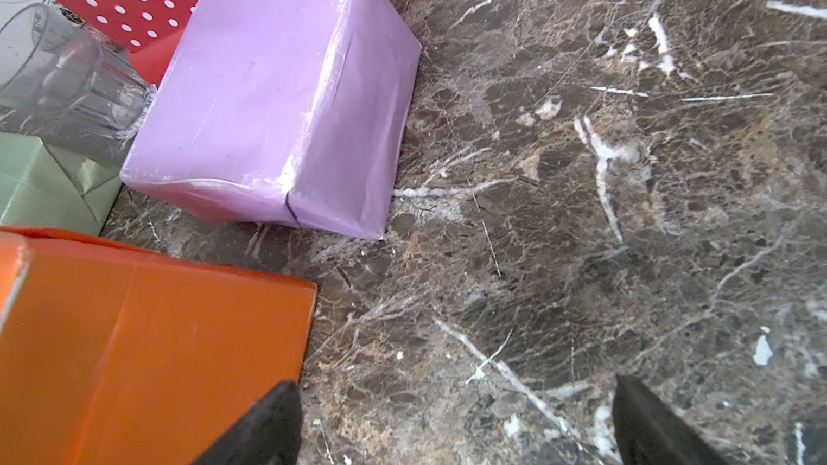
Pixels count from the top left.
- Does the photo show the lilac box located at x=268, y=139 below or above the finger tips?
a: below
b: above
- b
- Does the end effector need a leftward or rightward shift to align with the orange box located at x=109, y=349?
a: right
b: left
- b
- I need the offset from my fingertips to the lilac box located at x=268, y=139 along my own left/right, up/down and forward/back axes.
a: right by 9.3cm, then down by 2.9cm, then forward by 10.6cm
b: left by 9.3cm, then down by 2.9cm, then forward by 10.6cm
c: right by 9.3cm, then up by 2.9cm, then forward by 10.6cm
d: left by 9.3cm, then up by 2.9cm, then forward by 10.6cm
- d
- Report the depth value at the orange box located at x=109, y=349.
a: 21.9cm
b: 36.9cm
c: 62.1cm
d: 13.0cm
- d
